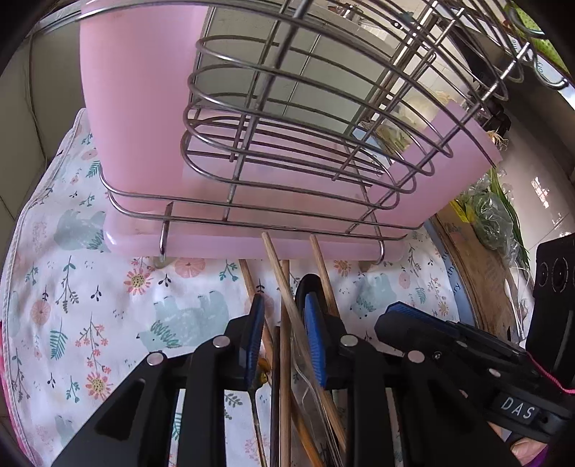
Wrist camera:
- Point (276,204) from point (283,197), distance, in inches? Digits only.
= 0.4
- Point (161,285) from point (185,68), distance, in inches? Digits only.
= 5.3
- Point (289,100) from point (440,193), distance, in inches? Digits only.
= 34.4
- does the camera sit more than 10 inches from point (283,197)
= No.
- Point (276,204) — depth, in inches? Digits only.
= 6.3
- Along the viewing direction, how far away is point (161,285), in inches? Digits only.
= 5.4
- Say whether point (289,100) is located less than 16 inches from the camera that shot this.
= No.
